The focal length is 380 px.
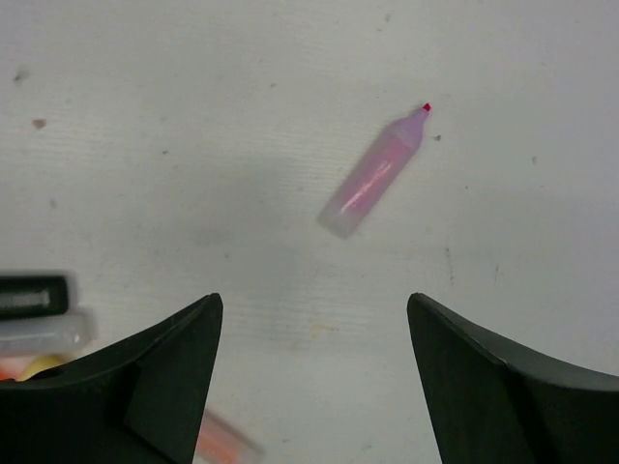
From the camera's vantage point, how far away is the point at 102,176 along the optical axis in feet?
0.75

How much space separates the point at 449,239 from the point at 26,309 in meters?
0.27

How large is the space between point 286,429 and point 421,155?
216mm

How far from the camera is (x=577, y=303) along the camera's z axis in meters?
0.29

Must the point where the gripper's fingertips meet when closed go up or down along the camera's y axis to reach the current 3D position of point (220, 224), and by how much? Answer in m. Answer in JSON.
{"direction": "up", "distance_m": 0.026}

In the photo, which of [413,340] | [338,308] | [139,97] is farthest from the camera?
[338,308]

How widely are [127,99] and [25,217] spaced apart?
9.4cm

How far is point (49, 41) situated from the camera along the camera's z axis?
0.21 m

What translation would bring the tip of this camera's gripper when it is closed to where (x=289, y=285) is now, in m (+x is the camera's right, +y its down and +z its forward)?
(-0.017, 0.014, 0.108)

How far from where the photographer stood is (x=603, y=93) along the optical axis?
0.27 m

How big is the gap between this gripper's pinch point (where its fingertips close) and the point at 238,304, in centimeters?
12.0

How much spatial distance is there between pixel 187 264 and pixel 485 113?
22.5 cm

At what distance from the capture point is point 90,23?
8.49 inches

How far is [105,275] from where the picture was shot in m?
0.24

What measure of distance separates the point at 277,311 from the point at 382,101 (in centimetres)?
15.7

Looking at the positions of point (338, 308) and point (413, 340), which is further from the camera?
point (338, 308)

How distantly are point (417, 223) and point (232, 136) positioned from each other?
13.6cm

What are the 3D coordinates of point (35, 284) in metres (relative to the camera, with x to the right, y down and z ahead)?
(-0.167, 0.028, 0.222)

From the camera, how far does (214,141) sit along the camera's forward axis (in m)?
0.24

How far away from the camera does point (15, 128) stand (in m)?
0.22

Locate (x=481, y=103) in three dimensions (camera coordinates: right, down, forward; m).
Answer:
(0.112, -0.092, 0.259)

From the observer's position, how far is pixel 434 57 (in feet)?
0.82

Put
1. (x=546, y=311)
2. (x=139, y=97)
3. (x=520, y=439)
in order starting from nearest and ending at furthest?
(x=520, y=439) < (x=139, y=97) < (x=546, y=311)

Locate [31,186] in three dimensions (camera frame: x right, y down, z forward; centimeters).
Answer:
(-17.0, -3.1, 22.4)

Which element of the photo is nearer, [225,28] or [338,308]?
[225,28]

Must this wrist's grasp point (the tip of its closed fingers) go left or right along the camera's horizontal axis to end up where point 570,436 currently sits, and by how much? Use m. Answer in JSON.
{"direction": "right", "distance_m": 0.039}
